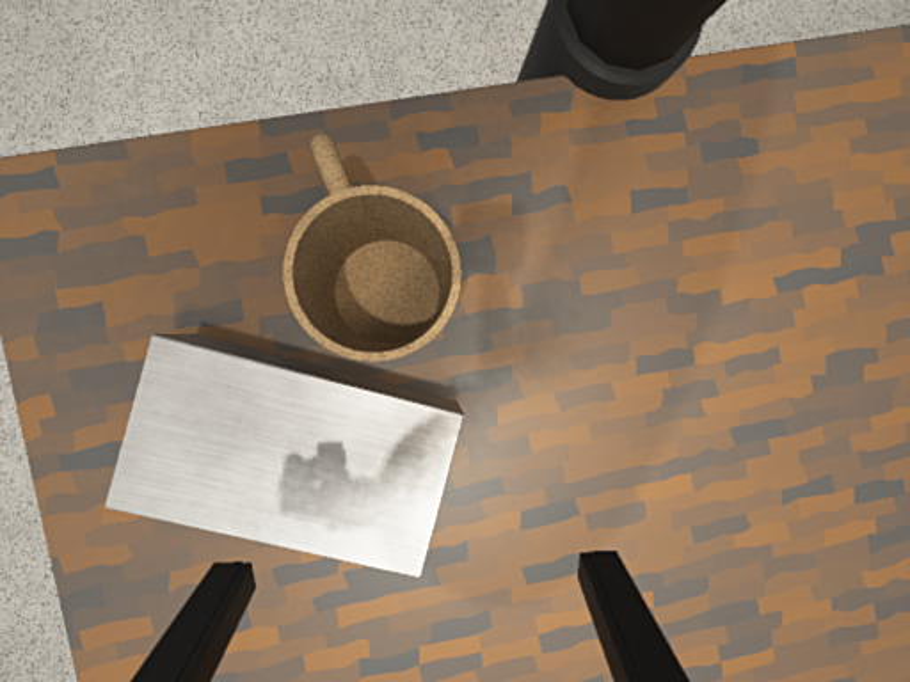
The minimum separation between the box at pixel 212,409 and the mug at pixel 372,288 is 17 mm.
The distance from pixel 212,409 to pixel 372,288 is 102 mm.
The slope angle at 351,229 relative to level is 89 degrees.
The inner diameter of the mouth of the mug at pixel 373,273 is 63 mm.
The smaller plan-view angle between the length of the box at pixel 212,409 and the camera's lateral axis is 15 degrees.
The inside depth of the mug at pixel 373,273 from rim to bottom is 78 mm.
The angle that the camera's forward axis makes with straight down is 5 degrees.
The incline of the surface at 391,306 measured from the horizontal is 0 degrees.
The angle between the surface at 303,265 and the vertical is 1 degree.
